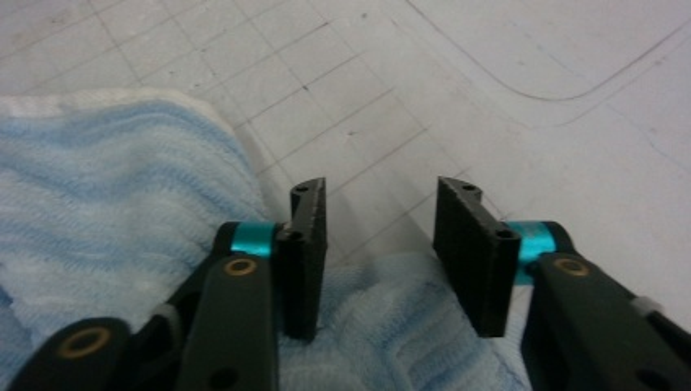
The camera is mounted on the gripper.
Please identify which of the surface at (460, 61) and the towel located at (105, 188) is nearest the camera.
the towel located at (105, 188)

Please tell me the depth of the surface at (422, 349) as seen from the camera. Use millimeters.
About 82 millimeters.

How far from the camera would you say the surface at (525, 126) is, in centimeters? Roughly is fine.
12 centimeters or so.

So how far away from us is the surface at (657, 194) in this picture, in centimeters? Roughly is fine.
About 11 centimeters from the camera.

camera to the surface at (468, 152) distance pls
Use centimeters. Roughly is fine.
That's 12 centimeters.

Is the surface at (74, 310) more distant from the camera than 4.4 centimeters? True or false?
true

